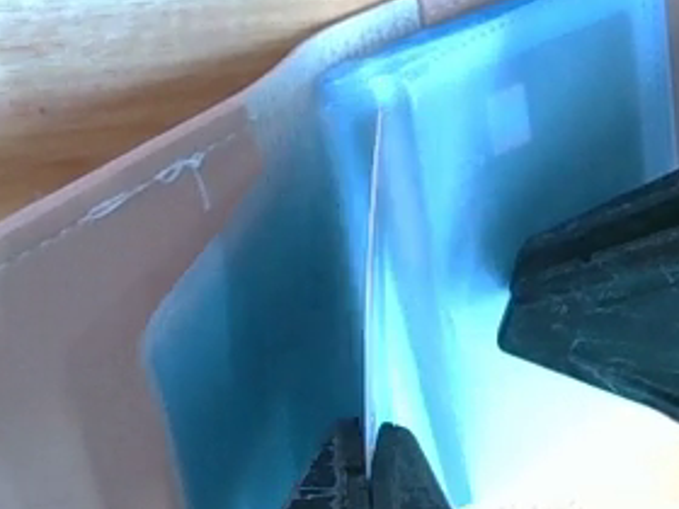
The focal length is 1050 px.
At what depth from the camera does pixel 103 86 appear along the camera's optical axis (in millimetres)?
149

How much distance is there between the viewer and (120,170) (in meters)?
0.152

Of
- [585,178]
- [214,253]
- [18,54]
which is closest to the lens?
[18,54]

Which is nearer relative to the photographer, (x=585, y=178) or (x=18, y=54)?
(x=18, y=54)

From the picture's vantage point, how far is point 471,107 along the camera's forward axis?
0.581ft

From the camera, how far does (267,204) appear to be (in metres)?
0.166

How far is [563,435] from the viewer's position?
22.6 cm

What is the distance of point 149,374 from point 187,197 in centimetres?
2.8

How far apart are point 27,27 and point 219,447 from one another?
2.69 inches

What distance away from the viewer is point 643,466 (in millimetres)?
247

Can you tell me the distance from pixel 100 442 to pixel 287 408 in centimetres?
3.1

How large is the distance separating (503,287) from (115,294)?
72mm

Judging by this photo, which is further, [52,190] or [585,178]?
[585,178]

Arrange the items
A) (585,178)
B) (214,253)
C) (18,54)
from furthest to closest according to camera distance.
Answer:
1. (585,178)
2. (214,253)
3. (18,54)

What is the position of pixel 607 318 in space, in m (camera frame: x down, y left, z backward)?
(0.010, -0.043, -0.165)

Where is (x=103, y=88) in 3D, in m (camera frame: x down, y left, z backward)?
(-0.023, 0.033, -0.149)

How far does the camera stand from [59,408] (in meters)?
0.152

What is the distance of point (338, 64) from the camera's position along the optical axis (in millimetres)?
167

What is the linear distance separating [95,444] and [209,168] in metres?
0.045

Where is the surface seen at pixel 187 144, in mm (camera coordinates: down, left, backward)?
(-16, 22, -157)

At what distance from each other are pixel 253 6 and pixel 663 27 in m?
0.082

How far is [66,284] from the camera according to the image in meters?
0.150
